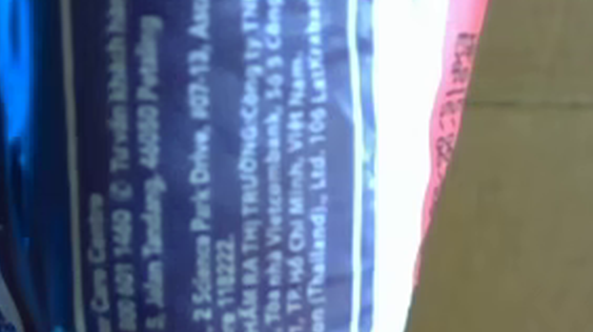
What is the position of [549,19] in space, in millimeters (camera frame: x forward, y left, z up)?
(236, -85, 50)

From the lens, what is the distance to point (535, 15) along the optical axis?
0.774 feet

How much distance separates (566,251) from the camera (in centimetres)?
29.4

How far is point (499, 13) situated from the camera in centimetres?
23.8

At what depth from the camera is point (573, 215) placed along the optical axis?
283mm

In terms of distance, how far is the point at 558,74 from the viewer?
247 millimetres

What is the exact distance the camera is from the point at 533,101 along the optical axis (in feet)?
0.832

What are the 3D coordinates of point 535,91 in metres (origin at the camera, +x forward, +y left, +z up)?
(0.251, -0.085, 0.027)

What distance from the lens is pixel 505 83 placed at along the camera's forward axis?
250 millimetres

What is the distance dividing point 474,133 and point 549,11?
0.173 ft

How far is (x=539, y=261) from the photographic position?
0.297 meters

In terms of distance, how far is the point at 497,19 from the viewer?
9.41 inches

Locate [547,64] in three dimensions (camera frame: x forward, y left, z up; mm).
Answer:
(244, -87, 36)
